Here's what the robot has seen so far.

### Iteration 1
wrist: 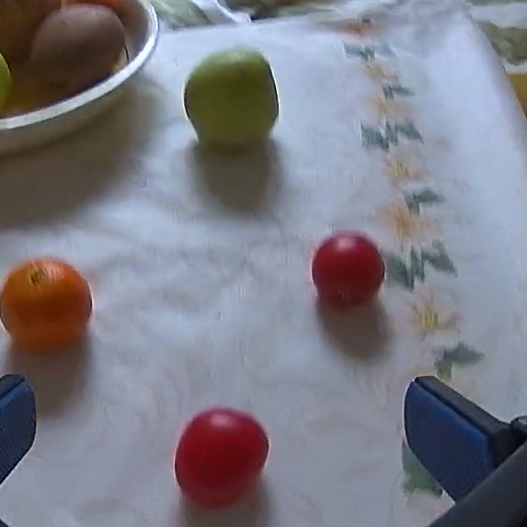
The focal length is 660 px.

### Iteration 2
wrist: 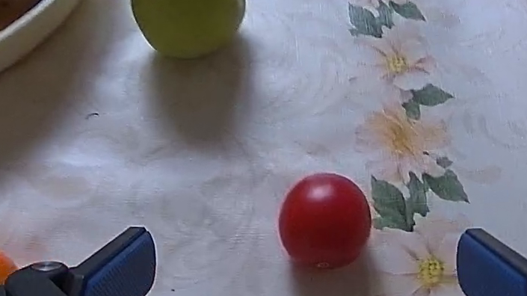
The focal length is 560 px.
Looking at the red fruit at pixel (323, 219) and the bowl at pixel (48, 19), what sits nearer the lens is the red fruit.
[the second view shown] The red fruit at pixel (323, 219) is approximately 3.0 cm in width.
